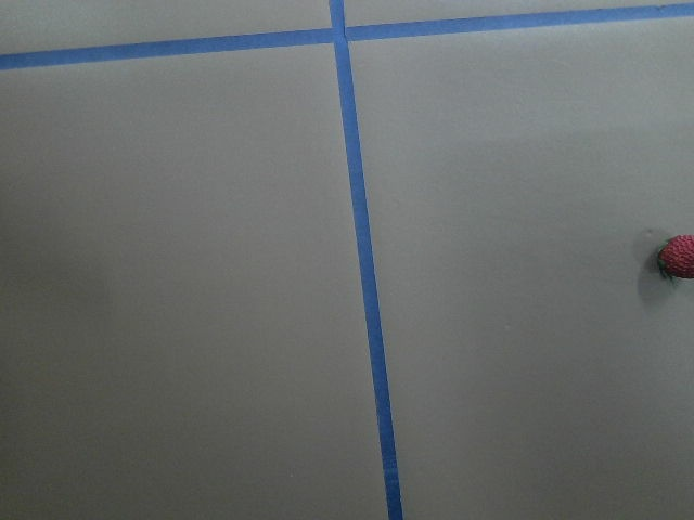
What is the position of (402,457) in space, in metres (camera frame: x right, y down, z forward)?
(0.037, 0.132, 0.341)

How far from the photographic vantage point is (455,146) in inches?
13.61

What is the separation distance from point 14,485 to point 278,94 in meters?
0.30

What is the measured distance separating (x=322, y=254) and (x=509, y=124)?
15.7 cm

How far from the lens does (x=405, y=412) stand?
1.120 feet

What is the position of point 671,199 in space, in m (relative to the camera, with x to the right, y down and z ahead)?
(0.232, -0.045, 0.360)

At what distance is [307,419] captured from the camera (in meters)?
0.34

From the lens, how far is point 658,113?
35.9 cm

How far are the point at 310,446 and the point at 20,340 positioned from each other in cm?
19.9

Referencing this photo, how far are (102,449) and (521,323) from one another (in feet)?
0.95

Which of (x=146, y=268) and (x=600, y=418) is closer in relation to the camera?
(x=146, y=268)

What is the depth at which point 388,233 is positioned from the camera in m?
0.34

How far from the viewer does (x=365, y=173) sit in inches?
13.42

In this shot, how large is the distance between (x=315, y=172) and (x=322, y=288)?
0.08m

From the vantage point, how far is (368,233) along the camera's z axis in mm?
341

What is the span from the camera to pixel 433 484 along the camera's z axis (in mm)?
343

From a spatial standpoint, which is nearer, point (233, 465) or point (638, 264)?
point (233, 465)

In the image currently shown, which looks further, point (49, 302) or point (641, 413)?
point (641, 413)

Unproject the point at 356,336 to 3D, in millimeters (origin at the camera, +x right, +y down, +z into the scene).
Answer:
(6, 49, 339)

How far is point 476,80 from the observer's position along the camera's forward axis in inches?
13.68

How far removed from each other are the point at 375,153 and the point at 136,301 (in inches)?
7.32
